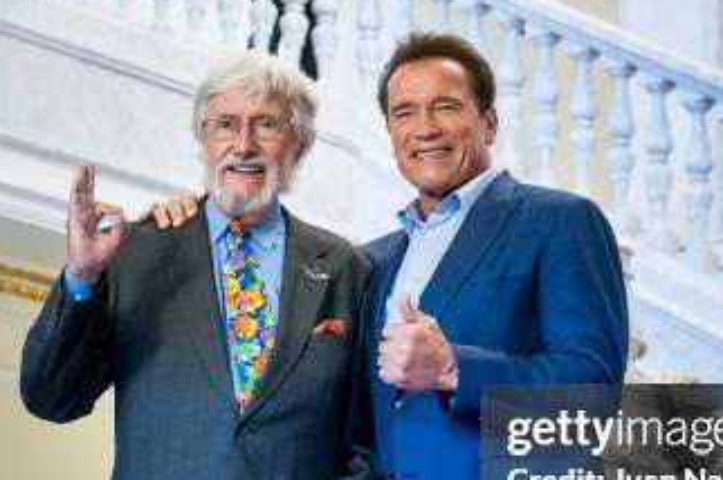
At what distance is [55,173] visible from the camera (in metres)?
6.68

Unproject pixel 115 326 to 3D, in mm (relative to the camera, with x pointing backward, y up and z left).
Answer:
(-3138, -115, 327)

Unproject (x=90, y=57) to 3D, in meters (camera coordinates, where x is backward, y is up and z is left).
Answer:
(-6.85, 0.53, 0.78)

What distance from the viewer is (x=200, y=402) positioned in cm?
307

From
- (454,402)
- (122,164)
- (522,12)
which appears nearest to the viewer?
(454,402)

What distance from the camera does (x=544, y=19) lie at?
26.8 feet

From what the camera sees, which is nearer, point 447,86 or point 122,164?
point 447,86

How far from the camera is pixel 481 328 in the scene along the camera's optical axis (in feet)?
10.2

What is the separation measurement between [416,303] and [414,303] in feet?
0.43

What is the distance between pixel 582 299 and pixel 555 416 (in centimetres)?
16

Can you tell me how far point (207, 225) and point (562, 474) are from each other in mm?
588

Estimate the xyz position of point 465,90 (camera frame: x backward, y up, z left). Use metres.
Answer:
(-3.18, 0.20, -0.14)

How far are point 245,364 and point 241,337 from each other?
41 millimetres

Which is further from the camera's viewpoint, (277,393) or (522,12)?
(522,12)

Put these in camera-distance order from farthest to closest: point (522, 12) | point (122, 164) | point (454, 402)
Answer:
point (522, 12), point (122, 164), point (454, 402)

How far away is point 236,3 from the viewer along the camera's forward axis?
7340 millimetres

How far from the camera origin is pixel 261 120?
316 centimetres

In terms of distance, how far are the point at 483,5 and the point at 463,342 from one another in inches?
205

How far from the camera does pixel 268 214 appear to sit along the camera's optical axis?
3213 millimetres

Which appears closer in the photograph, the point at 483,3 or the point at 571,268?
the point at 571,268

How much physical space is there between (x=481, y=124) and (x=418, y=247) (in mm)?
190

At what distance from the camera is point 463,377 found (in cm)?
298

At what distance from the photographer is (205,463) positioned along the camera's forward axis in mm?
3042
